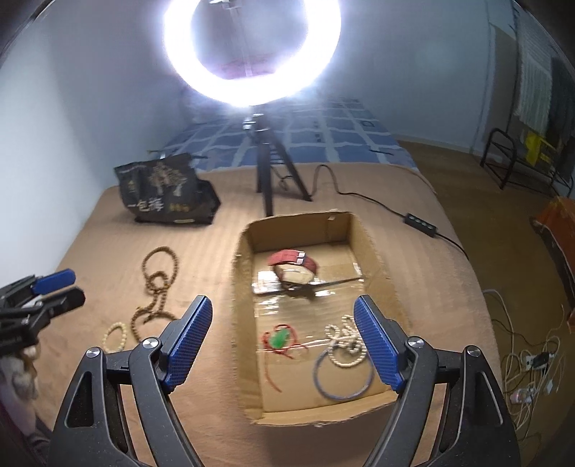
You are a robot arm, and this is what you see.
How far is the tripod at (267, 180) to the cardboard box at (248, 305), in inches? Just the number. 8.1
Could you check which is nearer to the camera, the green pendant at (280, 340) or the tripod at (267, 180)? green pendant
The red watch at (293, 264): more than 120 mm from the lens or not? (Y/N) Y.
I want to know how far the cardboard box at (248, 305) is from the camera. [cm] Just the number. 26.8
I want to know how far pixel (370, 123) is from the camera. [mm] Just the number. 838
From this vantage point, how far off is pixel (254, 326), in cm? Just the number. 26.6
